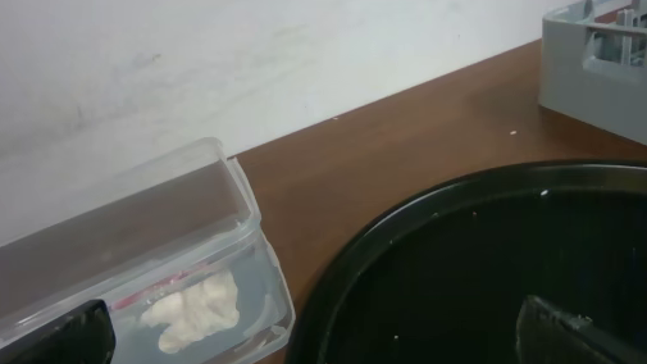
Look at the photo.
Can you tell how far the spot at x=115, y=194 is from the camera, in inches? 16.1 inches
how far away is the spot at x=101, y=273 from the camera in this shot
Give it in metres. 0.436 metres
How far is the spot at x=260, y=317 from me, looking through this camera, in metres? 0.303 metres
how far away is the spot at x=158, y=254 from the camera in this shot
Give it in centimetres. 44.9 centimetres
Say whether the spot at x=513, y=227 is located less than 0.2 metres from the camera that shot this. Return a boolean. false
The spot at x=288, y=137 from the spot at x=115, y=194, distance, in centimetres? 28.4 centimetres
